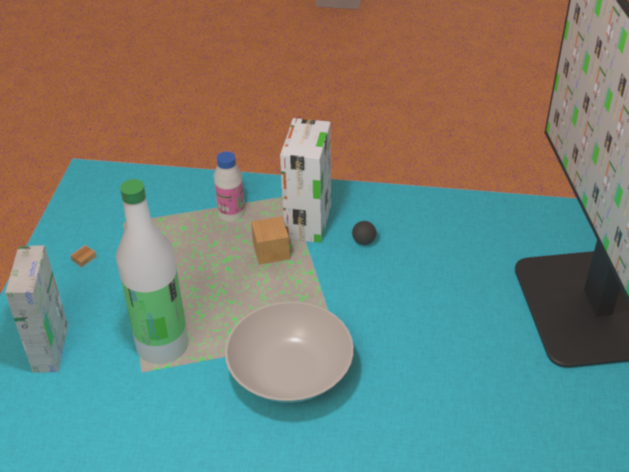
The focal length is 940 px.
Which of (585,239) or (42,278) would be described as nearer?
(42,278)

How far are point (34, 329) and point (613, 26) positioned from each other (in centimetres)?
86.5

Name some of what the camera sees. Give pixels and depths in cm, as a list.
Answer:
- bowl (288, 352): 136.1 cm
- bottle (150, 282): 124.0 cm
- cube (270, 240): 146.8 cm

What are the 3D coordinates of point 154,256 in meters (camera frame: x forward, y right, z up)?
(1.225, -0.208, -0.027)

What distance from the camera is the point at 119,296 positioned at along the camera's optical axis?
4.774ft

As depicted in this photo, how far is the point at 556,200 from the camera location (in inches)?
63.09

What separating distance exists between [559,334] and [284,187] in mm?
469

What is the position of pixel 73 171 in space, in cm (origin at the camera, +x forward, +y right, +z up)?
(168.0, -43.0, 11.4)

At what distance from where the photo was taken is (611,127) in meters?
1.248

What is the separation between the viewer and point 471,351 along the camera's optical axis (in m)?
1.363

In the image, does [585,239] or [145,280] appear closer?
[145,280]

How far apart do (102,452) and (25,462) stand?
0.100m

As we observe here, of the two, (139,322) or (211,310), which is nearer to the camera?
(139,322)

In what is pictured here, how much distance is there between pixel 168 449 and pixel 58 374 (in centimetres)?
21.5

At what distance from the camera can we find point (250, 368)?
1.332m

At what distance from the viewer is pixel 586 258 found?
58.44 inches

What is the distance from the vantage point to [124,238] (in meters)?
1.223

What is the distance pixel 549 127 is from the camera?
149.5cm
